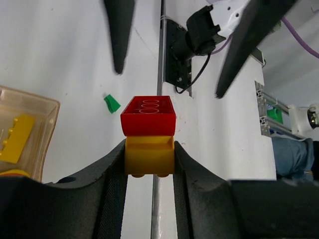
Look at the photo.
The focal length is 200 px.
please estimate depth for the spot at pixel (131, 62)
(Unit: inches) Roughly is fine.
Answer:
18 in
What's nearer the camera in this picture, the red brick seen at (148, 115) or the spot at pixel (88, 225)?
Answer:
The spot at pixel (88, 225)
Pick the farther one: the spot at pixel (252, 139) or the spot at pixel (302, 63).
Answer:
The spot at pixel (302, 63)
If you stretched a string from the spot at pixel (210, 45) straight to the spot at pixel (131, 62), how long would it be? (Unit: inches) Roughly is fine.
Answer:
7 in
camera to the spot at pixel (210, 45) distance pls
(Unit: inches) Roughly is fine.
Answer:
17 in
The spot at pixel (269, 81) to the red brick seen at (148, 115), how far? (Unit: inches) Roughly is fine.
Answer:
61 in
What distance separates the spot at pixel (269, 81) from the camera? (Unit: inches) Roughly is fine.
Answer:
56 in
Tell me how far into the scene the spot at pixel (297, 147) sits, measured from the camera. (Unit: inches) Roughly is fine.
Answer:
37 in
